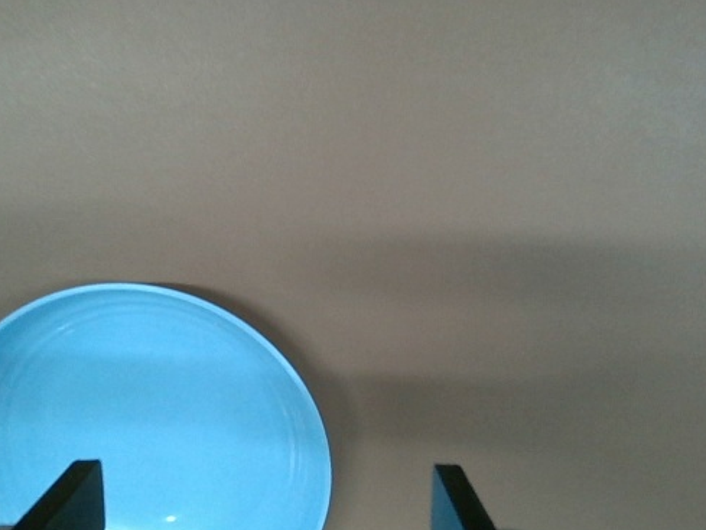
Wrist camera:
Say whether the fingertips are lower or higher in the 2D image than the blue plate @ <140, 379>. Lower
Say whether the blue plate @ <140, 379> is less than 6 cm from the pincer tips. No
